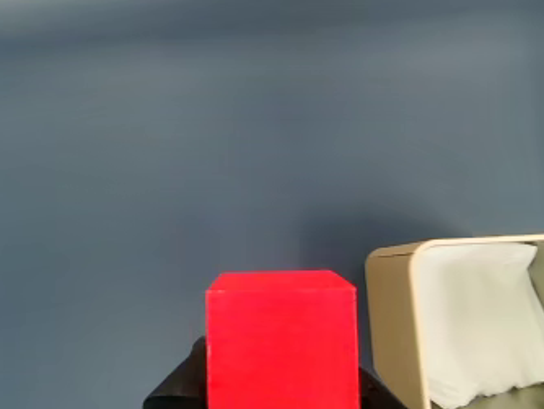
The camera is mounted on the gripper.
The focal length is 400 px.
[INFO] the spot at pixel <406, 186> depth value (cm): 21
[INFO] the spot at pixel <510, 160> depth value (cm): 21
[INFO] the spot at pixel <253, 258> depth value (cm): 20
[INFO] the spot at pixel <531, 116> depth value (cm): 22
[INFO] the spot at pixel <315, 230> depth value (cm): 21
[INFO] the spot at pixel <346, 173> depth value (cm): 21
